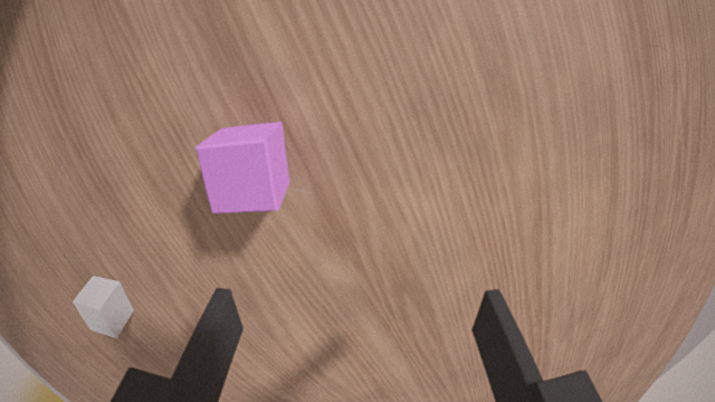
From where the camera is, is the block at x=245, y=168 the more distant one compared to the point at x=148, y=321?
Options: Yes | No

No

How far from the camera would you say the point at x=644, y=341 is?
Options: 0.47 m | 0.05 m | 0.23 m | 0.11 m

0.23 m

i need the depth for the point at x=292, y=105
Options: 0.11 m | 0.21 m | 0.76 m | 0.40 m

0.11 m

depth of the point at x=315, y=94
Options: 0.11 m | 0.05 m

0.11 m

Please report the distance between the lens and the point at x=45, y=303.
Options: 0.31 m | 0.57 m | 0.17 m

0.17 m

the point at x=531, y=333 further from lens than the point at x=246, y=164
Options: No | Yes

Yes

